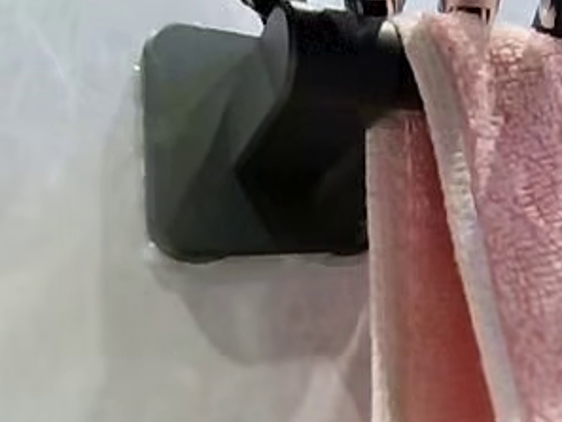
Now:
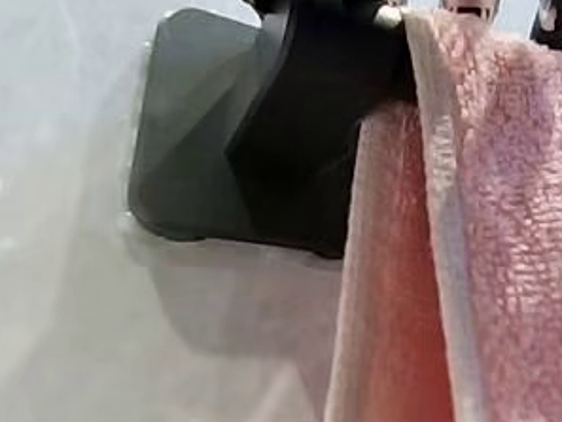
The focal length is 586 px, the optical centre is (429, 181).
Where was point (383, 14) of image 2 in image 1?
[384, 33]
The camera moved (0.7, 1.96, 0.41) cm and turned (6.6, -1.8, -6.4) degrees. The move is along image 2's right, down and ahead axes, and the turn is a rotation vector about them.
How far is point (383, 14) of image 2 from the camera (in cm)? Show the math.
Same point in image 1: (384, 33)
Lens distortion: small
Corrected for the turn = (384, 33) rotated by (-6.6, 1.8, 6.4) degrees = (416, 100)
Parallax in y = 100 − 14 = 86 px
Pixels from centre = 100 − 181 = -81 px
Depth = (focal length × move down − pixels from centre × move ahead) ÷ parallax = (586 × 1.96 − (-81) × 0.41) ÷ 86 = (1148.56 − (-33.21)) ÷ 86 = 1181.77 ÷ 86 = 13.7 cm
